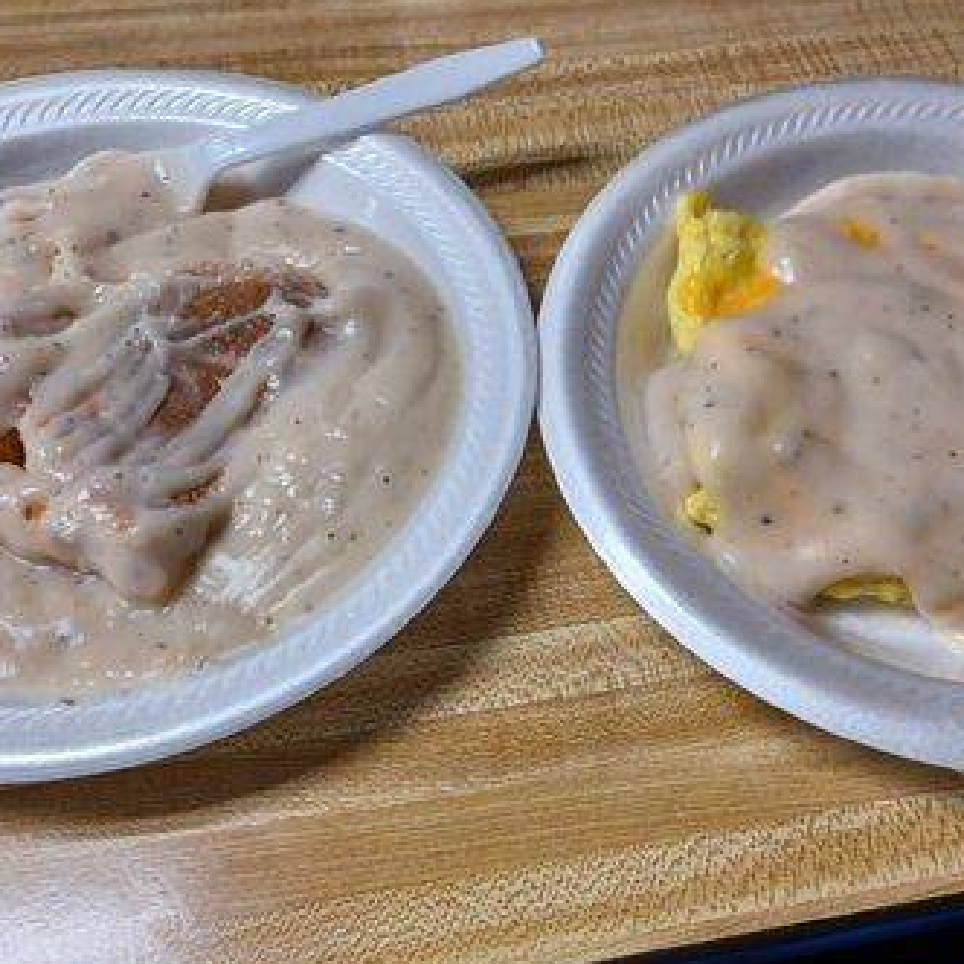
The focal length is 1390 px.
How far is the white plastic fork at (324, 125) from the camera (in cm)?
45.5
